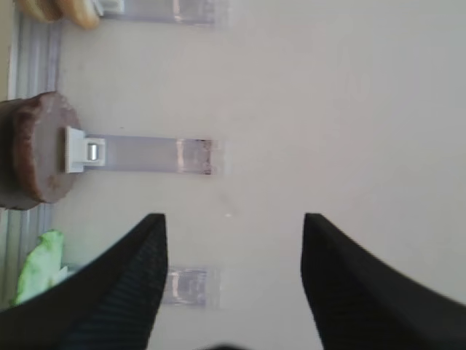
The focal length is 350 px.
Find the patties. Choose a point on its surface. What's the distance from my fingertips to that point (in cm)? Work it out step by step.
Where the fingertips would meet: at (233, 236), depth ≈ 12.2 cm
Patties: at (40, 149), depth ≈ 25.9 cm
Forward = object depth - fingertip depth = 25.9 - 12.2 = 13.7 cm
Right of the fingertips ≈ -14.0 cm
Down from the fingertips ≈ -3.5 cm
Distance = √(forward² + right² + down²) = √(13.7² + (-14.0)² + (-3.5)²) = 19.9 cm
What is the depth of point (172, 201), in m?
0.34
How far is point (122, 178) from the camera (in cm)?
34.3
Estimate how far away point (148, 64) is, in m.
0.35
